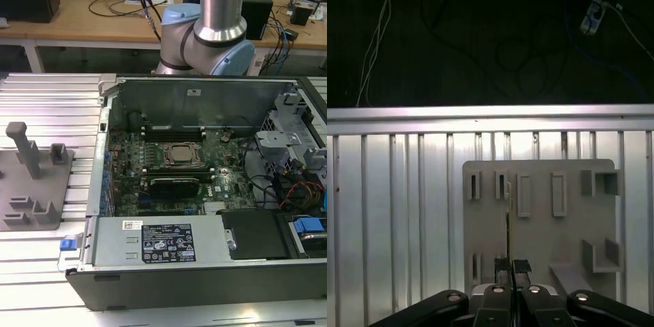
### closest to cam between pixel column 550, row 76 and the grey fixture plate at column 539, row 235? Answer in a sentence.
Between pixel column 550, row 76 and the grey fixture plate at column 539, row 235, the one more in the foreground is the grey fixture plate at column 539, row 235.

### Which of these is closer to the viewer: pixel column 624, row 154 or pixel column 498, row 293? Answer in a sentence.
Checking pixel column 624, row 154 against pixel column 498, row 293, the one with less depth is pixel column 498, row 293.

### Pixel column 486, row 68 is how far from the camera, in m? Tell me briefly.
Pixel column 486, row 68 is at a depth of 1.200 m.

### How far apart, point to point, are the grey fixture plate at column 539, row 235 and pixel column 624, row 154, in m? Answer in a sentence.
As the crow flies, the grey fixture plate at column 539, row 235 to pixel column 624, row 154 is 0.164 m.

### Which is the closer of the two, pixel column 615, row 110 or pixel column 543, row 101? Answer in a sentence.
Comparing pixel column 615, row 110 and pixel column 543, row 101, the smaller distance from the camera belongs to pixel column 615, row 110.

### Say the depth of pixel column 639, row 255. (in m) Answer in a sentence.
Along the camera's viewing axis, pixel column 639, row 255 is 0.370 m out.

